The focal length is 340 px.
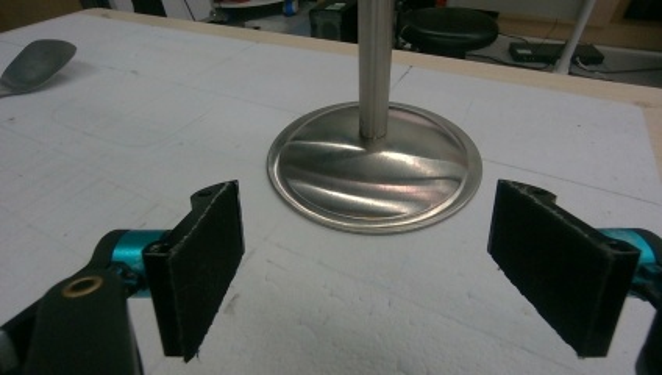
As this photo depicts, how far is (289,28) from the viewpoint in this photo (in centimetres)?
243.4

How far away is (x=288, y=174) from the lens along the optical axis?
224 mm

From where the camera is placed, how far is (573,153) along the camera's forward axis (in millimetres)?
233

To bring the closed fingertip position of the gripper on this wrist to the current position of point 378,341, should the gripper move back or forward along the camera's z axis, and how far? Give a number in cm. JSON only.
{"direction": "forward", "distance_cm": 3.3}

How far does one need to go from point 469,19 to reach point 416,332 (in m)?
1.187

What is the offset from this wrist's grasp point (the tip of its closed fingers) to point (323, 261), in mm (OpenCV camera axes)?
(-12, 32, 65)

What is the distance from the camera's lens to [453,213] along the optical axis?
0.195 m

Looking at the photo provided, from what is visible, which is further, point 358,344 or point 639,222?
point 639,222

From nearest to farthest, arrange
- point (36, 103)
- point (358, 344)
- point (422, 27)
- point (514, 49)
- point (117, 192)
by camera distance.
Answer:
point (358, 344) → point (117, 192) → point (36, 103) → point (422, 27) → point (514, 49)

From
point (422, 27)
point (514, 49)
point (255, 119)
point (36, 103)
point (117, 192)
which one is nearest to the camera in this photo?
point (117, 192)

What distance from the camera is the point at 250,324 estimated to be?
153mm

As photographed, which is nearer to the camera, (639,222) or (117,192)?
(639,222)

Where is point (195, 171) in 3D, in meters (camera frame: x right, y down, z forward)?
(-0.095, -0.011, 0.238)

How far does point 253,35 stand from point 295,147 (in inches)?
11.14

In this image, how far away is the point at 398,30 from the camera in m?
1.123

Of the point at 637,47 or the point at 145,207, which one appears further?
the point at 637,47

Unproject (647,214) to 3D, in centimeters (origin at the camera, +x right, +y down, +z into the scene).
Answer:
(17.9, 1.6, 19.1)

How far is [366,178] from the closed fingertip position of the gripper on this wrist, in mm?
101

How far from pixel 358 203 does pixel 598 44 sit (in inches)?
97.83

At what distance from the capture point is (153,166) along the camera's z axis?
0.244m

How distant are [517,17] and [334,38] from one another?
1223 millimetres

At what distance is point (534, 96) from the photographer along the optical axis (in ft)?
0.968

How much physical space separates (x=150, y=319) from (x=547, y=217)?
16.2cm

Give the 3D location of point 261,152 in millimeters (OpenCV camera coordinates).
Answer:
(-51, -26, 252)

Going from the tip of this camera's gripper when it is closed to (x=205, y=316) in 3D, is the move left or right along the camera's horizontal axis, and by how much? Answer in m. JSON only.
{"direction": "left", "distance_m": 0.036}

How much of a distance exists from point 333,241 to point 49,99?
0.340 m

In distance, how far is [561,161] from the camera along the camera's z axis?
8.99 inches
